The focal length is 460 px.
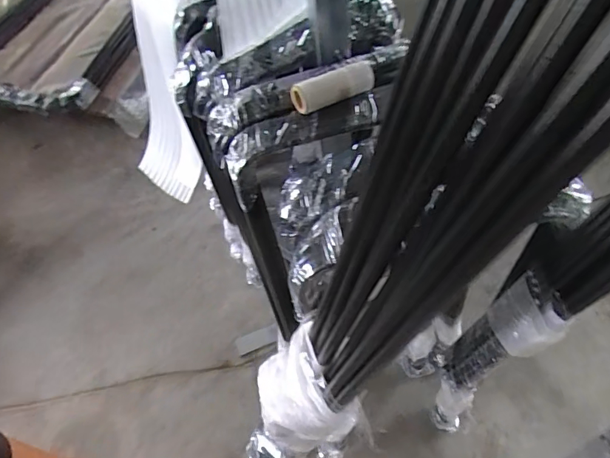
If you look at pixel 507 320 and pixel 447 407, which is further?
pixel 447 407

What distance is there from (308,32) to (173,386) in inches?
39.03

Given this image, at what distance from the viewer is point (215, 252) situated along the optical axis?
1447 millimetres

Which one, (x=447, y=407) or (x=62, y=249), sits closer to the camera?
(x=447, y=407)

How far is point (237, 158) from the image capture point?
0.59 metres

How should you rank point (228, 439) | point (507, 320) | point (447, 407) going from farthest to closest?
point (228, 439)
point (447, 407)
point (507, 320)

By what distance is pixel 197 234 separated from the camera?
4.860ft

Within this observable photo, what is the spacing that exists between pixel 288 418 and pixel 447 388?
0.73 meters

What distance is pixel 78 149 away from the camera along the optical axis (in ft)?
5.44

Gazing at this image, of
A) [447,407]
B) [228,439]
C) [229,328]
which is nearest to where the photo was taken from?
[447,407]

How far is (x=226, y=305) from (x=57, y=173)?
0.81 metres

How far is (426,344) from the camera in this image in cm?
107.3

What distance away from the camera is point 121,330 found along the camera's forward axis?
52.89 inches

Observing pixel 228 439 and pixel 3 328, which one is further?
pixel 3 328

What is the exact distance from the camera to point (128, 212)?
5.222 ft

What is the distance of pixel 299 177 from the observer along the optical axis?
0.54m

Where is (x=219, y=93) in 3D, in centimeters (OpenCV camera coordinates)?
(-11.6, -18.4, 62.8)

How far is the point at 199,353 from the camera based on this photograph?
1.27 m

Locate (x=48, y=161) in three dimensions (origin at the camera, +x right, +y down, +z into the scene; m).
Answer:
(-0.908, -0.241, 1.664)

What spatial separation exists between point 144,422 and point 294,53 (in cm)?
101.0

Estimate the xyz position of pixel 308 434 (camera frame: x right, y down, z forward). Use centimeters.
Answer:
(0.3, 17.7, 39.4)

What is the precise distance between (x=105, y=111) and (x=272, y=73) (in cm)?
120.7

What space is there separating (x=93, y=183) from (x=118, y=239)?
9.78 inches
